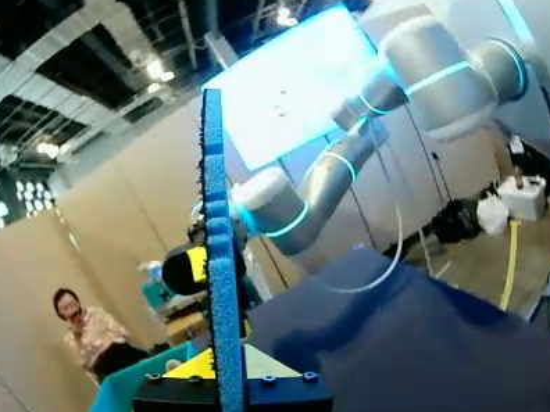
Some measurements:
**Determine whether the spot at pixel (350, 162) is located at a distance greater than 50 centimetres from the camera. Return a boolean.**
True

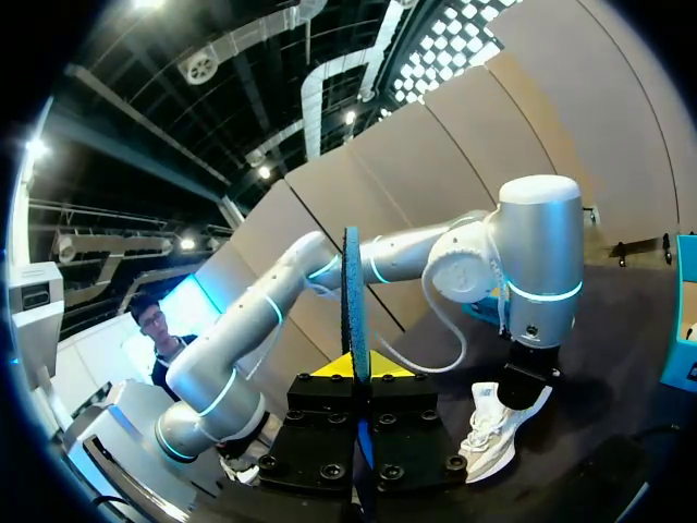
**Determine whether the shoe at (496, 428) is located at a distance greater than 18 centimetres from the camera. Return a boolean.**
True

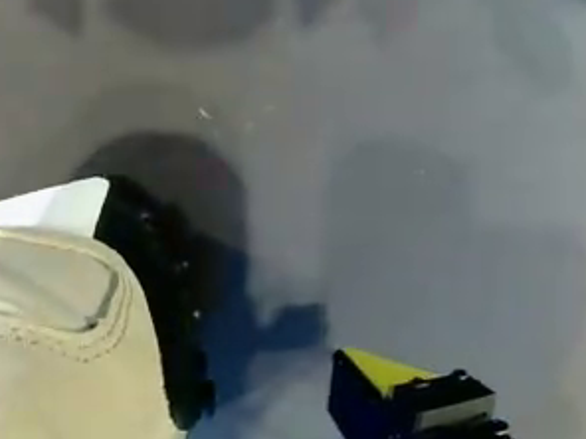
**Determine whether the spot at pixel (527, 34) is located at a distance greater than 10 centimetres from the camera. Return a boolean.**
True

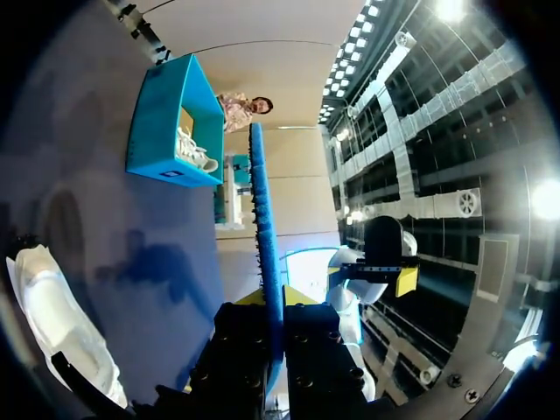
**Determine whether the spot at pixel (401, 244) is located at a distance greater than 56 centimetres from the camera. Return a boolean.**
False

